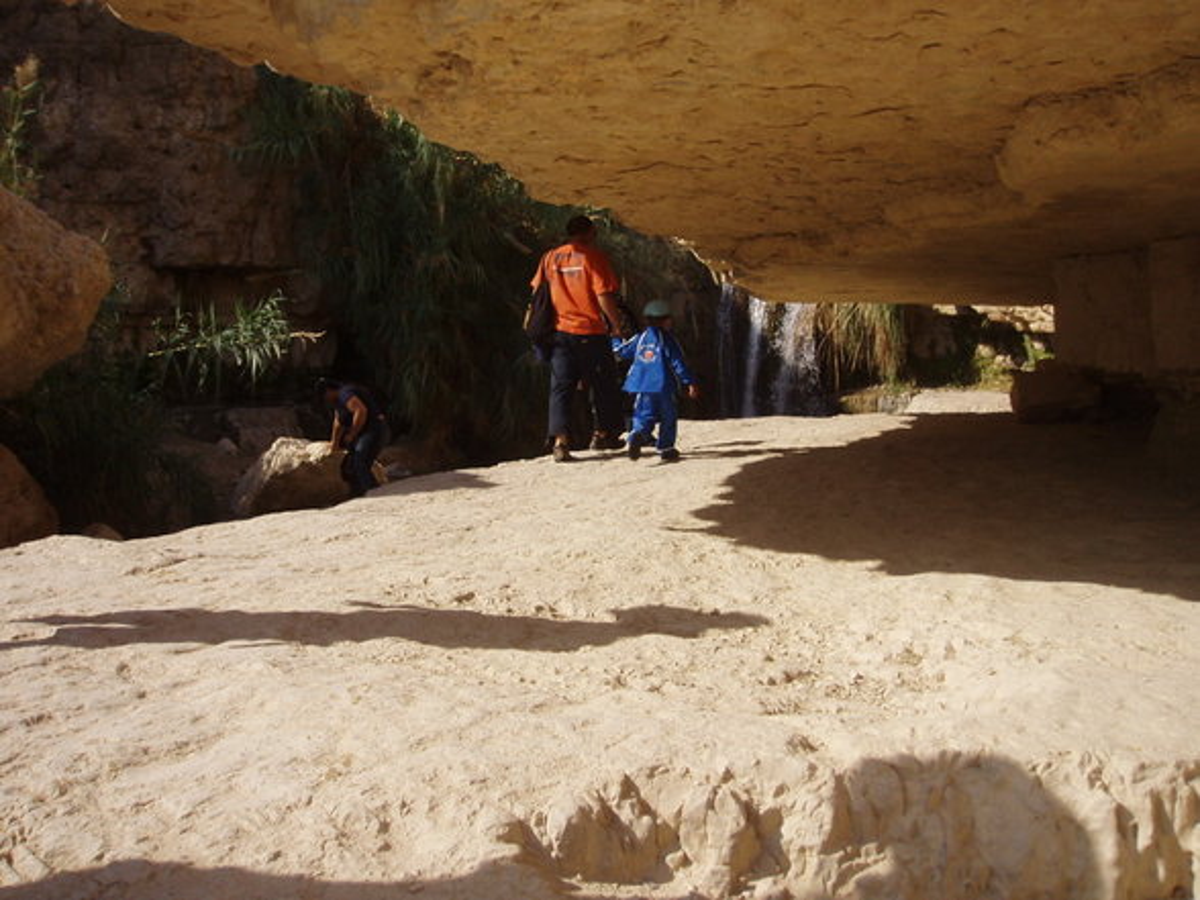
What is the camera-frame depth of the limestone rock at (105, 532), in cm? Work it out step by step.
Opposite edges: (80, 532), (124, 538)
Actual size across the line of sight ~ 28.5 cm
Apparent size = sqrt((124 - 80)**2 + (538 - 532)**2) = 44 px
Focal length ~ 1060 px
Distance from the camera = focal length * actual size / apparent size = 1060 * 28.5 / 44 = 686.6 cm
